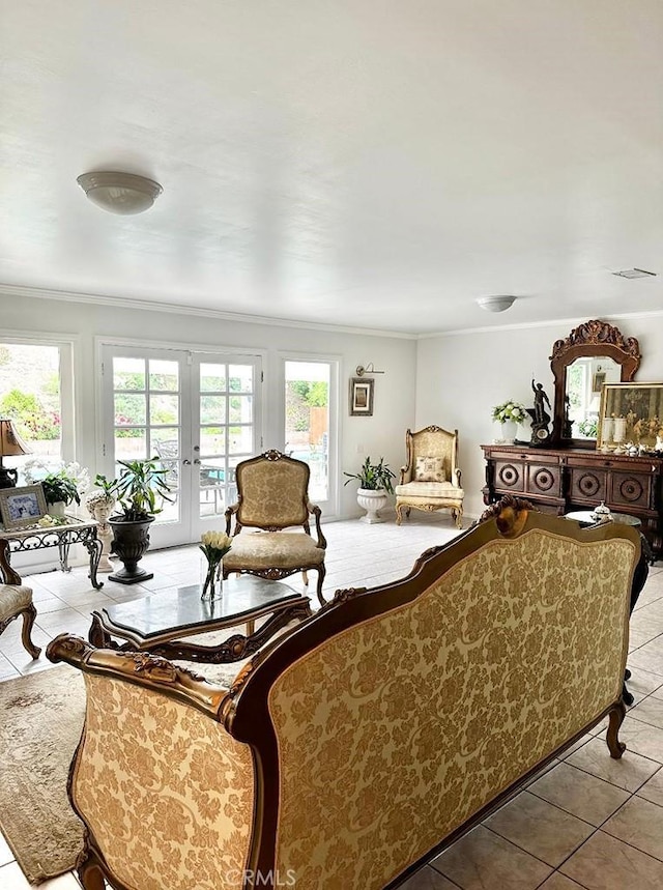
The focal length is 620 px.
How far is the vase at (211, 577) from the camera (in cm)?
321.3
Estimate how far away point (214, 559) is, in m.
3.16
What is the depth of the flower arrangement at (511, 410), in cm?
697.7
